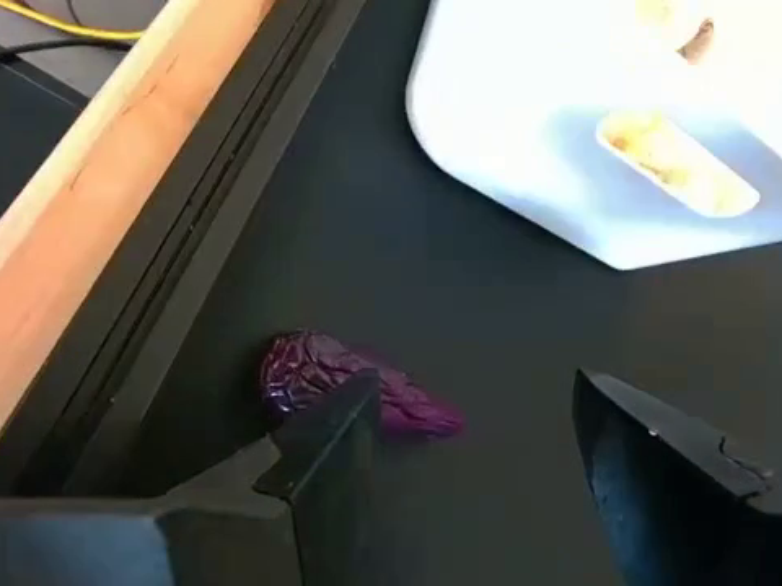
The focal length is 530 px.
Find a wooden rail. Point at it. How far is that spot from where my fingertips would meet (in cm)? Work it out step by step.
Where the fingertips would meet: at (480, 390), depth ≈ 11.0 cm
Wooden rail: at (69, 212), depth ≈ 10.8 cm
Forward = object depth − fingertip depth = 10.8 − 11.0 = -0.2 cm
Right of the fingertips ≈ -8.5 cm
Down from the fingertips ≈ -3.7 cm
Straight-line distance = √(forward² + right² + down²) = √((-0.2)² + (-8.5)² + (-3.7)²) = 9.3 cm
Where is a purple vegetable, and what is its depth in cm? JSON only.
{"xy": [318, 365], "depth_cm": 13.1}
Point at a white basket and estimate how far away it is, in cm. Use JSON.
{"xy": [557, 163], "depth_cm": 16.7}
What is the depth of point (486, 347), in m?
0.170
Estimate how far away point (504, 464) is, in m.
0.162
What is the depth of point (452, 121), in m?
0.164
